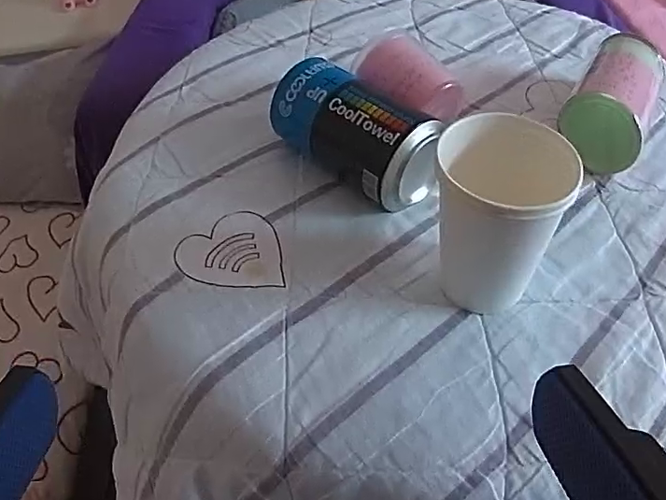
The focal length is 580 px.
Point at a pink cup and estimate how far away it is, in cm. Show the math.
Pixel: (394, 64)
Edges: (364, 48), (464, 101)
Size in the image = √((464 − 364)² + (101 − 48)²) = 113 px
Physical size ≈ 8.3 cm
Distance = focal length × physical size / size in the image = 580 × 8.3 / 113 = 42.6 cm
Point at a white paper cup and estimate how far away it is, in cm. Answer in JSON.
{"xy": [508, 174], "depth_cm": 26.4}
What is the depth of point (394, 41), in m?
0.41
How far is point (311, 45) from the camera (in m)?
0.53
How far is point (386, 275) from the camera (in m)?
0.33
